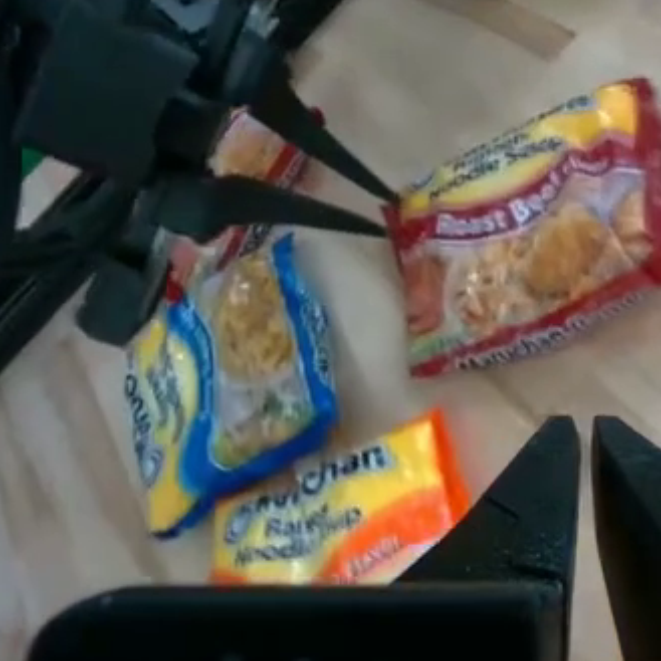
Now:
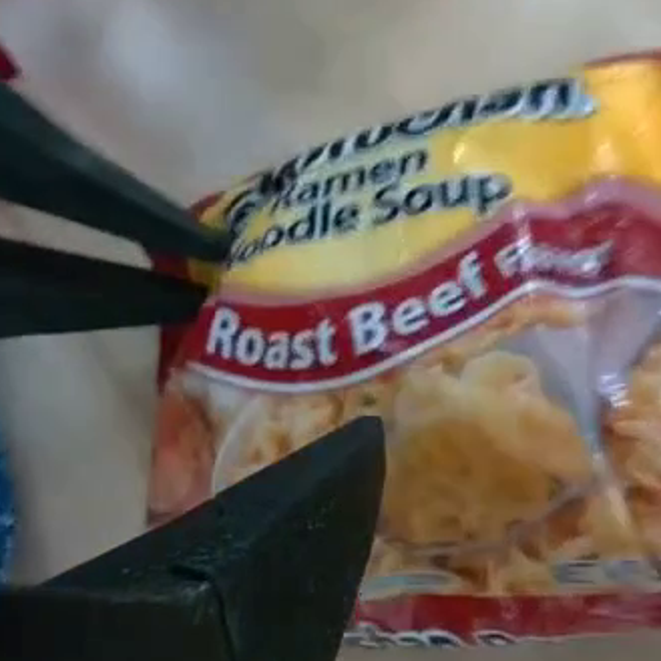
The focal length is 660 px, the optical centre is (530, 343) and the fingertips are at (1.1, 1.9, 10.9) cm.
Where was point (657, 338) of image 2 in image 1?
[630, 190]
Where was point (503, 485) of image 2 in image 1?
[575, 249]
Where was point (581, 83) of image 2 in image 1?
[591, 95]
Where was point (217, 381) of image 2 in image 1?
[444, 245]
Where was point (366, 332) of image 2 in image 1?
[519, 211]
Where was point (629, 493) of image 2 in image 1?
[620, 238]
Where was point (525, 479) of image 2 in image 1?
[583, 243]
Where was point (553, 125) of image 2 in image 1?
[581, 113]
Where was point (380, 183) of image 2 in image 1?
[506, 148]
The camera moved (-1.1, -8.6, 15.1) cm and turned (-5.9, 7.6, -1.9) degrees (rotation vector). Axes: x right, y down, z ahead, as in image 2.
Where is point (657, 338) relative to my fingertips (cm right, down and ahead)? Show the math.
Match in image 1: (630, 190)
Lens distortion: small
Without the rotation = (630, 190) rotated by (5.9, -7.6, 1.9) degrees = (549, 121)
Disparity in y = 121 - 338 = -217 px
Pixels from centre = 121 - 343 = -222 px
Depth = (focal length * move down - pixels from centre * move ahead) / disparity = (660 * (-8.6) - (-222) * 15.1) / (-217) = (-5676 - (-3352.2)) / (-217) = -2323.8 / (-217) = 10.7 cm
Right of the camera = (x - centre x) * depth / focal length = (657 - 530) * 10.7 / 660 = 2.1 cm
Down from the camera = (y - centre y) * depth / focal length = (338 - 343) * 10.7 / 660 = -0.1 cm
From the fingertips = (right, down, depth) - fingertips = (2.1, -0.1, 10.7) - (1.1, 1.9, 10.9) = (1.0, -2.0, -0.2) cm
Between the fingers? no
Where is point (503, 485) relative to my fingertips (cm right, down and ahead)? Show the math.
Match in image 1: (575, 249)
Lens distortion: small
Without the rotation = (575, 249) rotated by (5.9, -7.6, 1.9) degrees = (492, 178)
Disparity in y = 178 - 485 = -307 px
Pixels from centre = 178 - 343 = -165 px
Depth = (focal length * move down - pixels from centre * move ahead) / disparity = (660 * (-8.6) - (-165) * 15.1) / (-307) = (-5676 - (-2491.5)) / (-307) = -3184.5 / (-307) = 10.4 cm
Right of the camera = (x - centre x) * depth / focal length = (503 - 530) * 10.4 / 660 = -0.4 cm
Down from the camera = (y - centre y) * depth / focal length = (485 - 343) * 10.4 / 660 = 2.2 cm
From the fingertips = (right, down, depth) - fingertips = (-0.4, 2.2, 10.4) - (1.1, 1.9, 10.9) = (-1.5, 0.3, -0.5) cm
Between the fingers? yes
